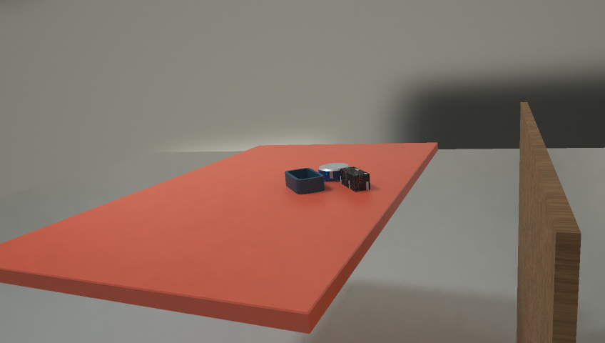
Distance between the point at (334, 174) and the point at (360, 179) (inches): 4.7
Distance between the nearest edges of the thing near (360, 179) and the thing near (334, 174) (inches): 0.7
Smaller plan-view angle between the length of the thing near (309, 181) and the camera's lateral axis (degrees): 72
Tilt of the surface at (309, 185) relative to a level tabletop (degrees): 90
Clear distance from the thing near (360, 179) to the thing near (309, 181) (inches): 2.1
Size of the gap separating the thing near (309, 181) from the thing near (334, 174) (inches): 0.8
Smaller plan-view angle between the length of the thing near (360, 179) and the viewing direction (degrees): 15
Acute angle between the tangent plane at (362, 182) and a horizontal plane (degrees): 90
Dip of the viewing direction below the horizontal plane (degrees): 12
